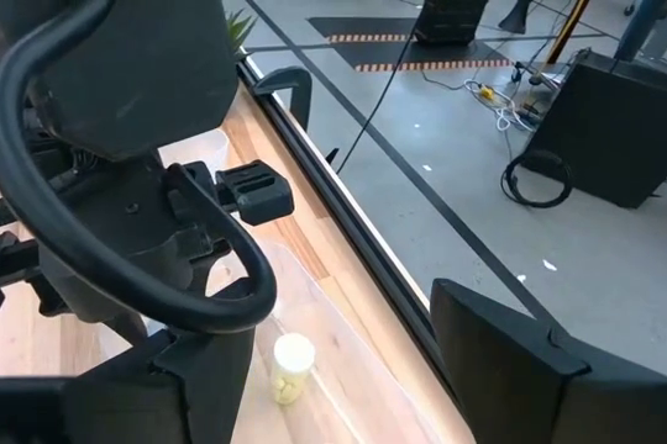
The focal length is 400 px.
Q: What is the two-direction offset between the gripper axis and the round white cap?
A: Translate 22 mm to the left and 117 mm down.
Q: If the end effector travels 300 mm straight along where it's pointed, does it stop short of the round white cap? Reply YES or NO.
A: NO
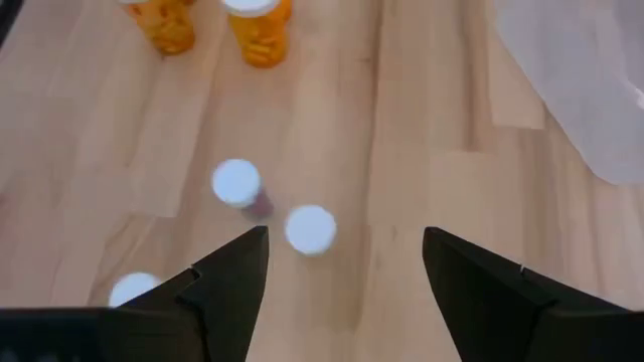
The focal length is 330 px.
Q: What is the two-direction offset between the gripper axis and the bottle at pixel (x=162, y=16)?
A: Translate 130 mm to the left and 88 mm up.
Q: If the end effector travels 320 mm straight along where it's pointed, does it stop short of the bottle at pixel (x=162, y=16)? Reply YES or NO.
A: NO
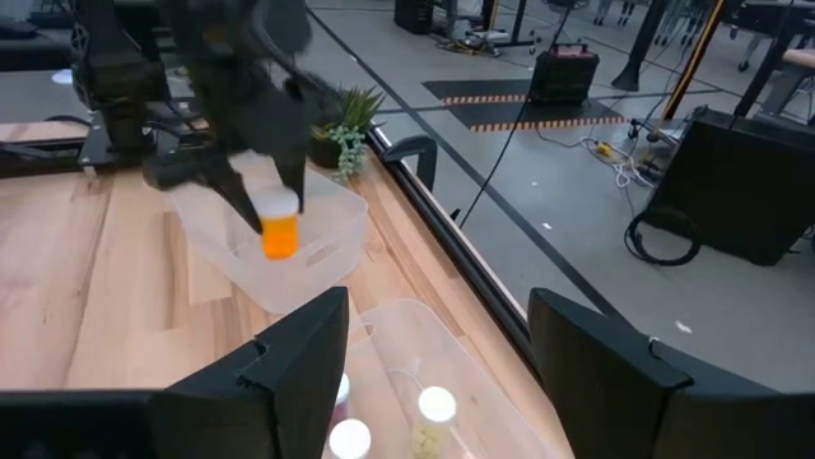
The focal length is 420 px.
Q: If the end effector travels 200 mm straight along where it's pointed, does it stop short of the round white cap at pixel (x=437, y=400)? Reply YES or NO.
A: NO
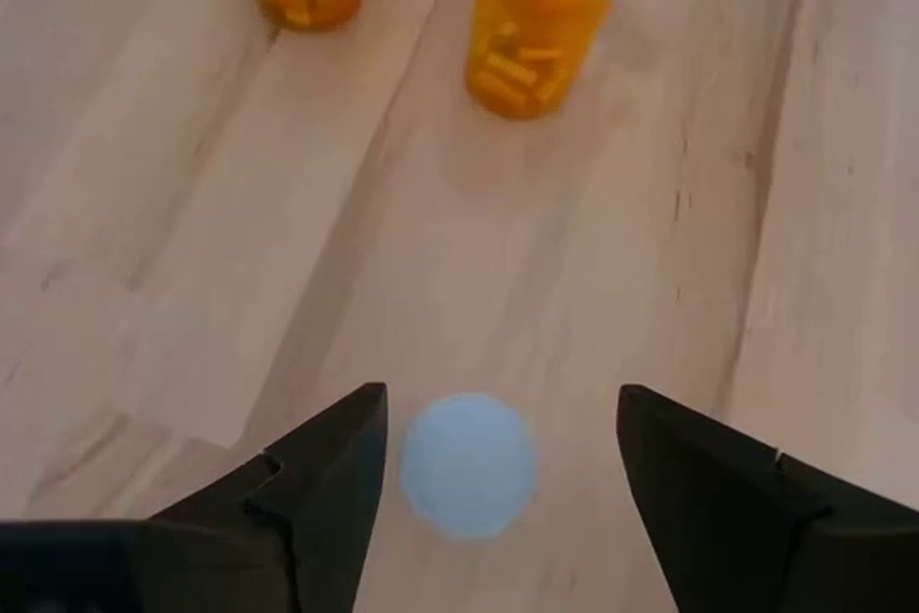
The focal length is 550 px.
Q: If the end effector travels 60 mm straight along where it's pointed, does it stop short of the small orange medicine bottle at pixel (x=531, y=33)? Reply YES or NO.
A: YES
